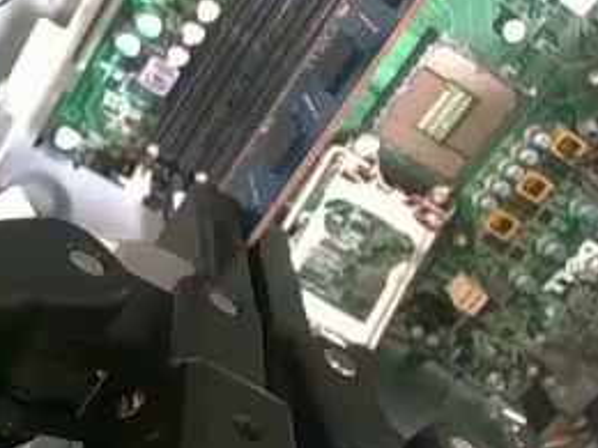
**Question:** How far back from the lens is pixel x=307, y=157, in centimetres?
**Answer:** 15.6 centimetres.

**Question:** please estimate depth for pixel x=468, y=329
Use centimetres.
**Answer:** 38.0 centimetres.

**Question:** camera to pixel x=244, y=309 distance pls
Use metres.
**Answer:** 0.121 metres.

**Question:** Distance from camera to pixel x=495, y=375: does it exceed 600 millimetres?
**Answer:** No.

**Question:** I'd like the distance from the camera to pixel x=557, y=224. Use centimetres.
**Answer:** 36.4 centimetres.

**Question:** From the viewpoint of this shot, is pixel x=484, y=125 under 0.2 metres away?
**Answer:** No.

